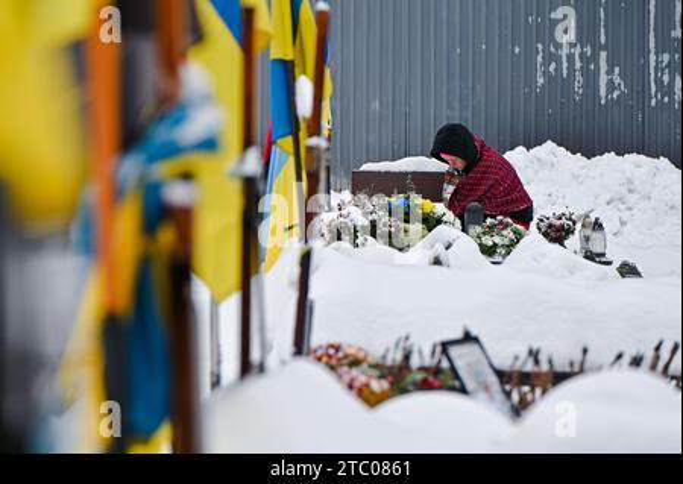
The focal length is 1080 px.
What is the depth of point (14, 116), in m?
2.29
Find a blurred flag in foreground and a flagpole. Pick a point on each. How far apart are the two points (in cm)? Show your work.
Blurred flag in foreground: at (137, 287), depth ≈ 242.4 cm
Flagpole: at (103, 205), depth ≈ 232.9 cm
Gap in the image plane ≈ 18.9 cm
Depth gap = 242.4 − 232.9 = 9.5 cm
Distance = √(gap in the image plane² + depth gap²) = √(18.9² + 9.5²) = 21.2 cm
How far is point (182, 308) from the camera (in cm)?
240.4
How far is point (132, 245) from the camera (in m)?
2.41
